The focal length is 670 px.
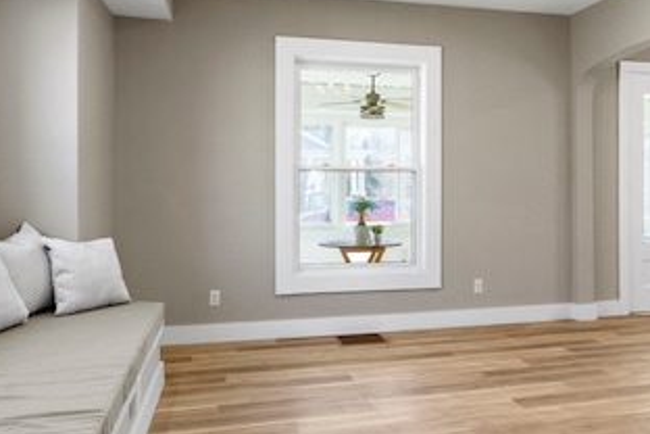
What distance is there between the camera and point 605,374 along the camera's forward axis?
3.98 meters

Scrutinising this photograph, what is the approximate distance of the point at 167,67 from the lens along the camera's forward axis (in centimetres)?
501

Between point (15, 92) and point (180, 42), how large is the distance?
141 cm

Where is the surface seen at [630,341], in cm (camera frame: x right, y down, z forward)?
(225, 91, 477)

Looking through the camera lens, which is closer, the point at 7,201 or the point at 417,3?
the point at 7,201

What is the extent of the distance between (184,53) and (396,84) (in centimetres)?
167

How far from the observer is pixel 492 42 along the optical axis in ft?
17.5

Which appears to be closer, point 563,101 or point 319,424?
point 319,424

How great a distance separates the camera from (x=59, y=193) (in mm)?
3965

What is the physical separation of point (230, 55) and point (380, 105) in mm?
1243

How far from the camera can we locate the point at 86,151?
4.16 m

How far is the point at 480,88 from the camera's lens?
17.5ft

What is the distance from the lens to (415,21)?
5.22 meters

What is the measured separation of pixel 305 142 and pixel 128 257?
154 centimetres

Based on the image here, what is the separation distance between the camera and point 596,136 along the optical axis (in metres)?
5.58

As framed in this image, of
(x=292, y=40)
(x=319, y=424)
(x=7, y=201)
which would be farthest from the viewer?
(x=292, y=40)

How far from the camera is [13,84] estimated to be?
3881mm

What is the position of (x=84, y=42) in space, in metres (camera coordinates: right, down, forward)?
(-1.38, -1.02, 4.05)

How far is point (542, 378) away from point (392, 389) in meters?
0.91

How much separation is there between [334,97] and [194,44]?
1134mm

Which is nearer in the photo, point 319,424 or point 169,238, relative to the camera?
point 319,424

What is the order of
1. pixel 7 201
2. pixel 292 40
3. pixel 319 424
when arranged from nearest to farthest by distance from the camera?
pixel 319 424 → pixel 7 201 → pixel 292 40

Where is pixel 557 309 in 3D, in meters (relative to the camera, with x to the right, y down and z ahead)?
(1.97, 0.78, 5.56)
